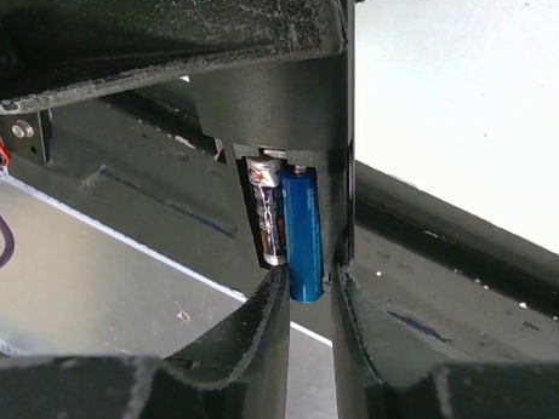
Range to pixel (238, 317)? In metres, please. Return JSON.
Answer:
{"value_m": 0.098}
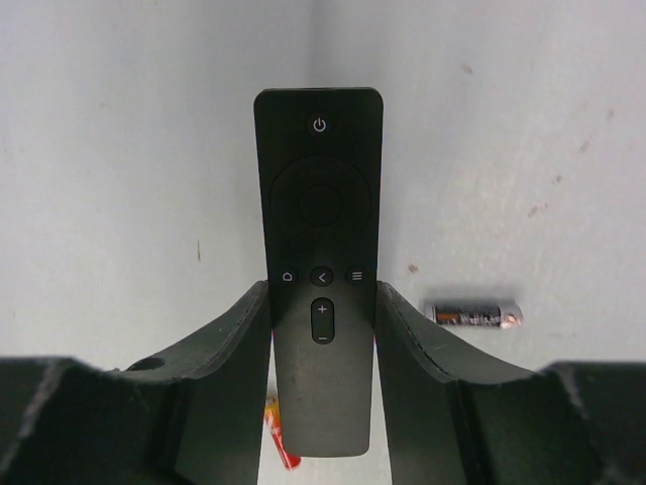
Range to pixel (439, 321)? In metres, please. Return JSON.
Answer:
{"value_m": 0.179}
